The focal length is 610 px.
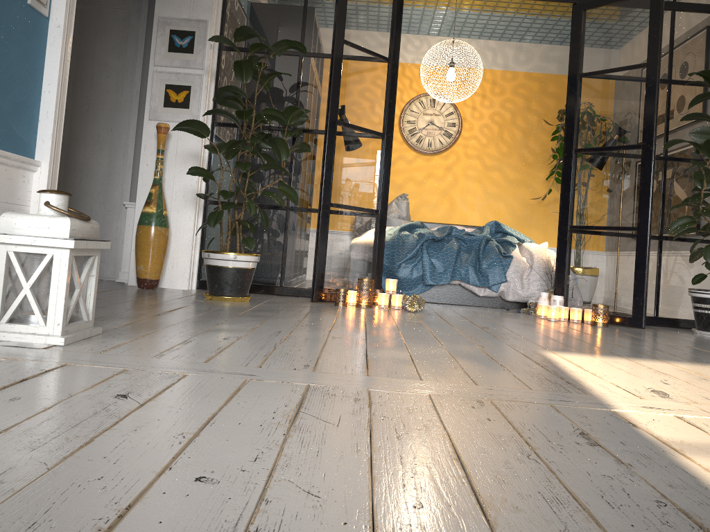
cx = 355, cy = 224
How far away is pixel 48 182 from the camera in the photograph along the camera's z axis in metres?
2.27

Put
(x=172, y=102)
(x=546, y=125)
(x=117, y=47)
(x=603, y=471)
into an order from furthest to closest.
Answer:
(x=546, y=125) > (x=117, y=47) > (x=172, y=102) > (x=603, y=471)

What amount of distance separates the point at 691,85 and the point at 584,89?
81 centimetres

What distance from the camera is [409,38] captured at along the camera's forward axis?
723 cm

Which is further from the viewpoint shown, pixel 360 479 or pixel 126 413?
pixel 126 413

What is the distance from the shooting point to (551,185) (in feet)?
23.4

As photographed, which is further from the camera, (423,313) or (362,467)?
(423,313)

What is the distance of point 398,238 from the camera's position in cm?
497

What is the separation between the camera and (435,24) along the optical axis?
687cm

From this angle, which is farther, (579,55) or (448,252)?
(448,252)

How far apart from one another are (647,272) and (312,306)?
86.0 inches

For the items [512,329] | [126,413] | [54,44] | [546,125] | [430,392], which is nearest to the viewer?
[126,413]

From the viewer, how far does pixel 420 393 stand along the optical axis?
1.61m

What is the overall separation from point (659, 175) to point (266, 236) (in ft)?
9.48

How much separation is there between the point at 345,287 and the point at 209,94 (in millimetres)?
1711

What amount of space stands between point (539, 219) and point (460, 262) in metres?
2.61

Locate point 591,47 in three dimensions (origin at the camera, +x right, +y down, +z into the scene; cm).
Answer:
(170, -127, 441)

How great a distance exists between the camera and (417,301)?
3975 mm

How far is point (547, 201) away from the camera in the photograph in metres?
7.11

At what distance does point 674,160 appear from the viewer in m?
4.46

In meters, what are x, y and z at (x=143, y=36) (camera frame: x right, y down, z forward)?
(-1.62, -1.44, 4.70)

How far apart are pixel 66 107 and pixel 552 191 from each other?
5131 millimetres

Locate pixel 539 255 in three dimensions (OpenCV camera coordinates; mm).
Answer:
(1475, 255, 4914)
